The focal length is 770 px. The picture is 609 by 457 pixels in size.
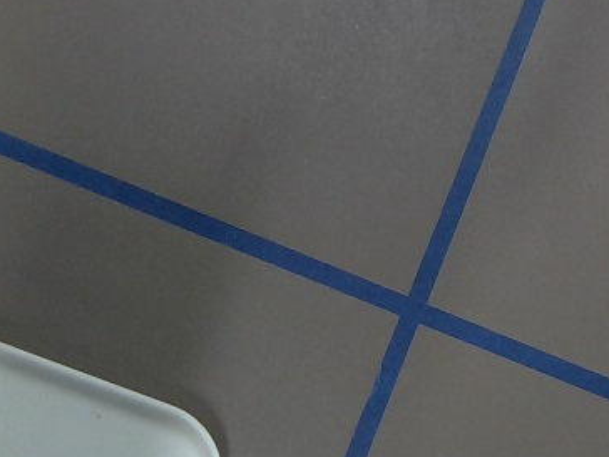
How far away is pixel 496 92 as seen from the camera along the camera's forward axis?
0.380 meters

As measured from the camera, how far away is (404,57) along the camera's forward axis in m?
0.379

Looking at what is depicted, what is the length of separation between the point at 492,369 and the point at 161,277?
0.542 feet

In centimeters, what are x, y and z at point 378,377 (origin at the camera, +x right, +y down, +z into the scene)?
(3.6, 7.2, 36.8)

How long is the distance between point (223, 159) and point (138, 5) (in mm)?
83

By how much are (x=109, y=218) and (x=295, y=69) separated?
11.2 cm

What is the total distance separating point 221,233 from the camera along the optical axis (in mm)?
367

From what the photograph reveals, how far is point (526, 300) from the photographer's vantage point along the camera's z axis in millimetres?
376

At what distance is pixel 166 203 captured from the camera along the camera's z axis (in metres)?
0.366

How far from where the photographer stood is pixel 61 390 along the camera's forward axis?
1.164 ft

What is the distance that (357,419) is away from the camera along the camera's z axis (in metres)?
0.366

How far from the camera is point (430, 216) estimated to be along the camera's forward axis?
375 mm

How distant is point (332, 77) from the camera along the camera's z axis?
37.6 centimetres

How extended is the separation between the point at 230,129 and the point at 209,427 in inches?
5.51

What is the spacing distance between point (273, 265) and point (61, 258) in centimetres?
9.7

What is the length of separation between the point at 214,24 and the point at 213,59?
0.67 inches

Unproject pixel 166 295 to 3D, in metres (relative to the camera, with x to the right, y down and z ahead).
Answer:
(-0.064, 0.031, 0.364)

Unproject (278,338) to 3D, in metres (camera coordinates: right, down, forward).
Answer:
(-0.012, 0.052, 0.366)
